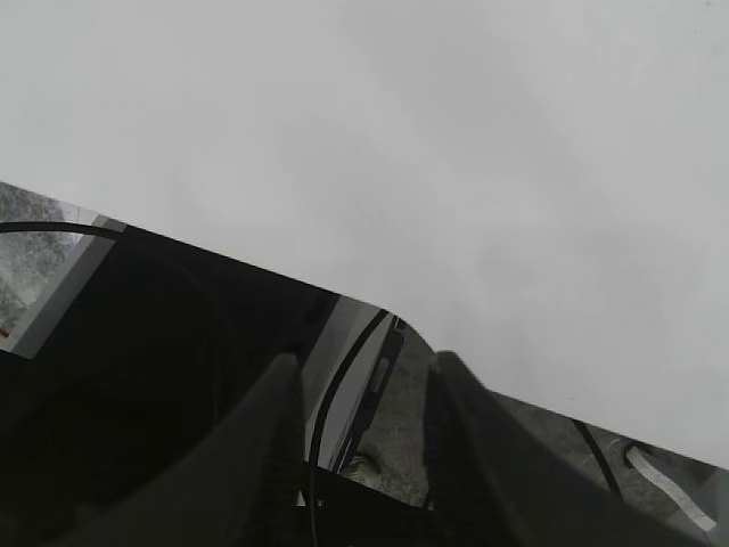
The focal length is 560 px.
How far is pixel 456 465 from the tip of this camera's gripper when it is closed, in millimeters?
35

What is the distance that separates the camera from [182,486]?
0.072 meters

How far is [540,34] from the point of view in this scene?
0.228 metres

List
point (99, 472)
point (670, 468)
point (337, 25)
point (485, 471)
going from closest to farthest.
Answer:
point (485, 471) → point (337, 25) → point (99, 472) → point (670, 468)

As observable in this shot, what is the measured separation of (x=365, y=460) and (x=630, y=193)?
3.419ft

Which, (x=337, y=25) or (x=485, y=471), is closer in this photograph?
(x=485, y=471)

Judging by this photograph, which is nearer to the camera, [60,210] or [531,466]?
[531,466]

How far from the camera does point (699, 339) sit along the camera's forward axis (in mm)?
264

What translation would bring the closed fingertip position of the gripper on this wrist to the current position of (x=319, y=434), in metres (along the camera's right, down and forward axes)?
(-0.025, 0.076, 0.188)

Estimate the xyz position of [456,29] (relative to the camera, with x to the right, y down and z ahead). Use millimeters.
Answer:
(37, -91, 231)

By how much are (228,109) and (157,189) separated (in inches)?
2.14

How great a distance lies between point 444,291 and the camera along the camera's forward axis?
0.272 metres

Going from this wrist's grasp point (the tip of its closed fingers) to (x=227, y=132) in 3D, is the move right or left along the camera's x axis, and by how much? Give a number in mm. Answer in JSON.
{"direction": "left", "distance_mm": 63}

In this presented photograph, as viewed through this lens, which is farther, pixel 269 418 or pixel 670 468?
pixel 670 468

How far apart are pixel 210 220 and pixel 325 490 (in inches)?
6.82

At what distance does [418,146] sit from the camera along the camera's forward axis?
24.9cm

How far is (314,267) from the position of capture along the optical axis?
10.85 inches

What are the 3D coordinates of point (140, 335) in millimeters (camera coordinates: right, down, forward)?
(-209, 78, 521)

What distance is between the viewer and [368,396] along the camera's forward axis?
3.026 feet

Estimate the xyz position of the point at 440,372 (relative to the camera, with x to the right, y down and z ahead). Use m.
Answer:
(0.014, 0.023, 0.106)

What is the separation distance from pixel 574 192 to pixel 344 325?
1.566ft

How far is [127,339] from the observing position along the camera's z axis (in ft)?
1.709

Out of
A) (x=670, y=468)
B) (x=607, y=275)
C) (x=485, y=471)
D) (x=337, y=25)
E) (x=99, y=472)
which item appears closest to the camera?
(x=485, y=471)

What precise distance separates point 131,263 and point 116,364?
0.355ft

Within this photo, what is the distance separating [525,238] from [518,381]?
0.076 meters

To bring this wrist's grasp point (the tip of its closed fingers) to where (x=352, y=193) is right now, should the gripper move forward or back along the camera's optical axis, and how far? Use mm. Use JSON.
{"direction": "forward", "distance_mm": 139}

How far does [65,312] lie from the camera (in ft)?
1.820
